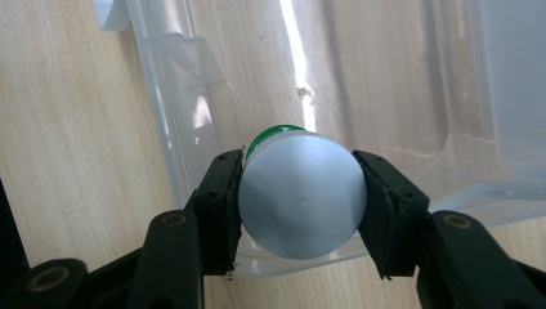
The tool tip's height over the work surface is 0.098 m.
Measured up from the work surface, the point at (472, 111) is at 0.000 m.
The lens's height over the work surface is 0.209 m.
